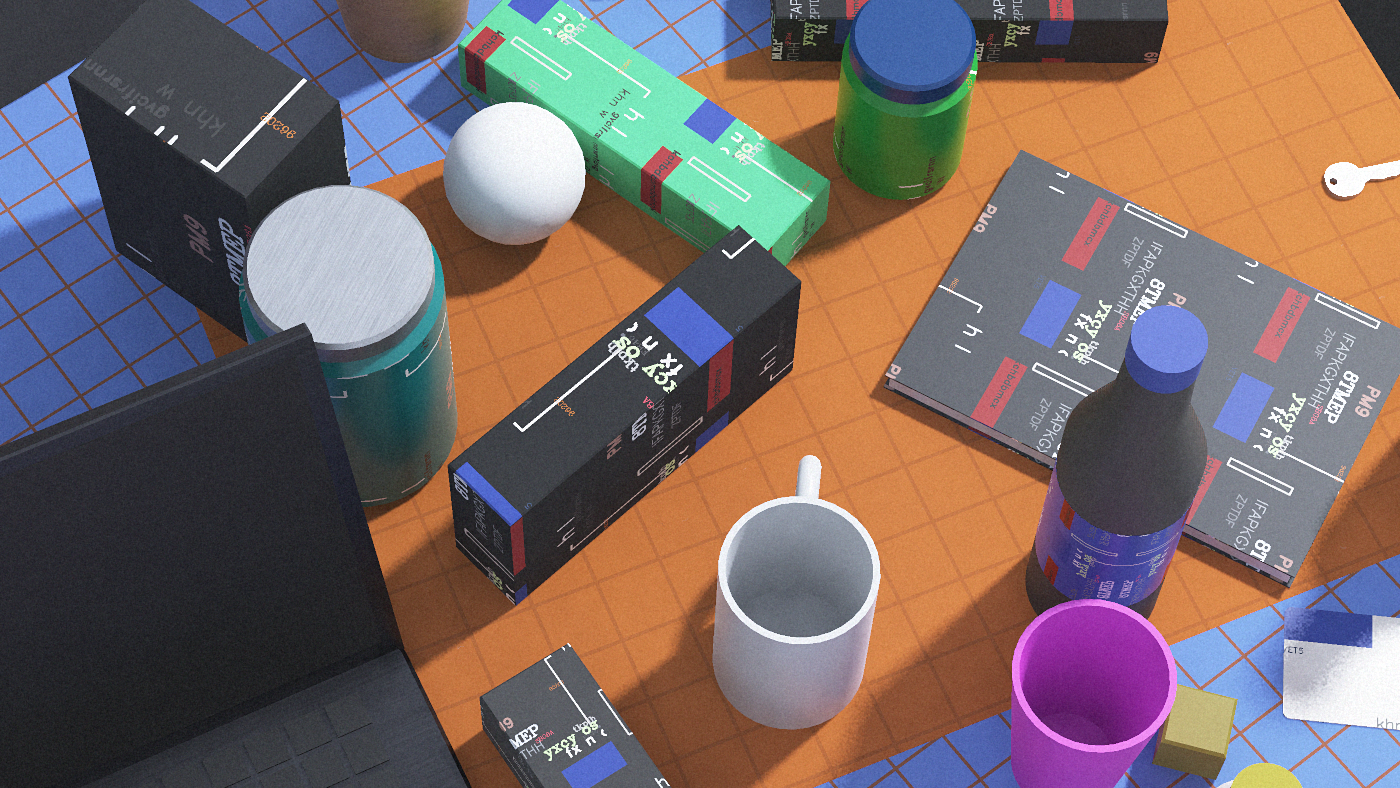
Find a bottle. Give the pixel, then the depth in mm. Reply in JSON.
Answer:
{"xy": [1125, 474], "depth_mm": 1291}

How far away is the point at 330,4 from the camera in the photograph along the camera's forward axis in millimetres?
1576

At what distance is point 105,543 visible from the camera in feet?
4.233

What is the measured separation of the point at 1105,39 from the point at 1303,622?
30.9 cm

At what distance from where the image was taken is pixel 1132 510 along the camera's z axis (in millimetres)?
1303

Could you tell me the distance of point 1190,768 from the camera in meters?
1.392

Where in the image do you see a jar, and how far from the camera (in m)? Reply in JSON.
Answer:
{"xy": [362, 326], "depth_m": 1.321}

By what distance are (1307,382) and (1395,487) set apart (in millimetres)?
63

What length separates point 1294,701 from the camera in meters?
1.415

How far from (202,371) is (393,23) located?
12.39 inches

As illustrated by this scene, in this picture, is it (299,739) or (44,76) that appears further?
(44,76)

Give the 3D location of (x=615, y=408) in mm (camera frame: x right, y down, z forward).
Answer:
(-37, 6, 1379)

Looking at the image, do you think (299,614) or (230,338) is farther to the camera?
(230,338)

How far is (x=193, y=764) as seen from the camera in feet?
4.516

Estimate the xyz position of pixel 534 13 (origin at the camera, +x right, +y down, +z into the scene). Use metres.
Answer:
(-0.080, -0.183, 1.531)

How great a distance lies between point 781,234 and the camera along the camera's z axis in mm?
1478

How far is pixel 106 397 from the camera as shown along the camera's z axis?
1.473 m

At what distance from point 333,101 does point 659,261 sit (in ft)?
0.680
